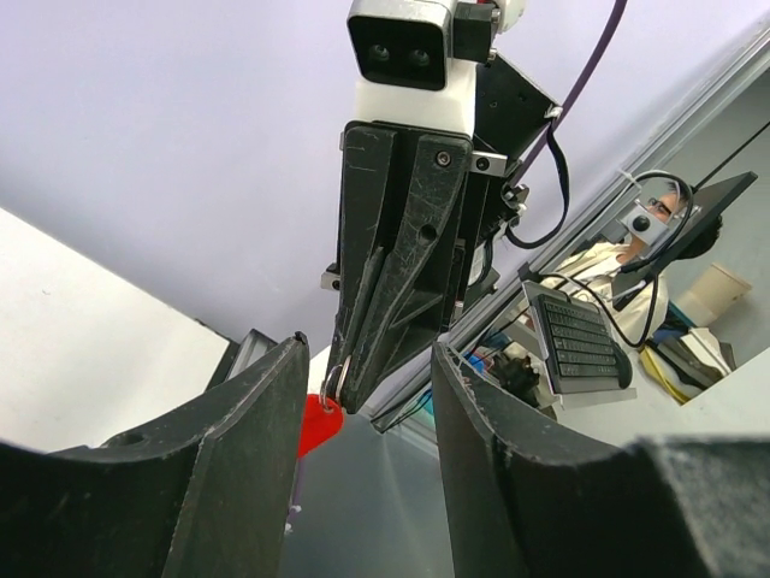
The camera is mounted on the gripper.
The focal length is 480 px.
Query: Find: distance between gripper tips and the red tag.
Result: approx. 5.2 cm
